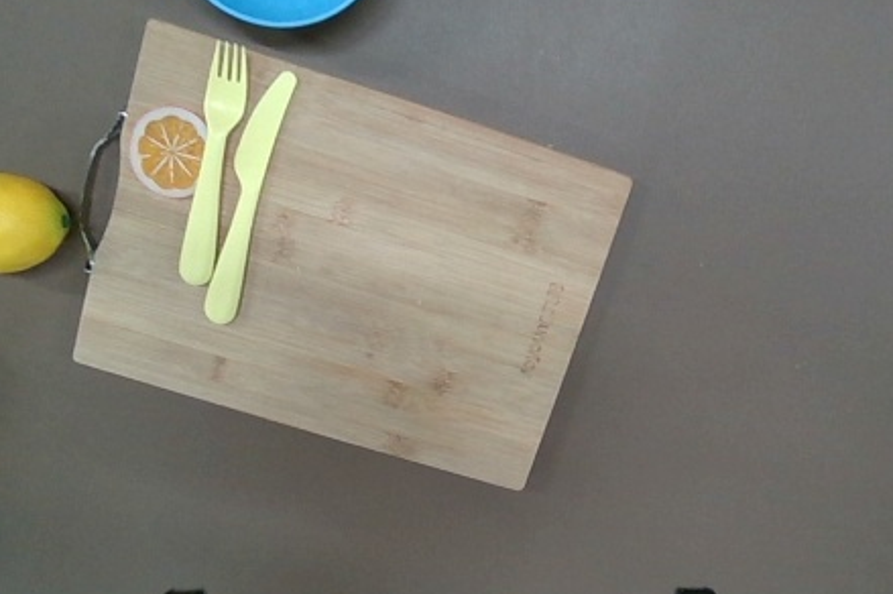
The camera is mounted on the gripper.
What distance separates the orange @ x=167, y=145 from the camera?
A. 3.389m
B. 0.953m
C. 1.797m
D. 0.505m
D. 0.505m

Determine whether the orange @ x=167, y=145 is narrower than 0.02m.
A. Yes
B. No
B. No

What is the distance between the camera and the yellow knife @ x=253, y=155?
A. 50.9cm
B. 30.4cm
A. 50.9cm

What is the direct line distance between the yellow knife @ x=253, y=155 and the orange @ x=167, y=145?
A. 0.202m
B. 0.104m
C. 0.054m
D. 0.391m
C. 0.054m

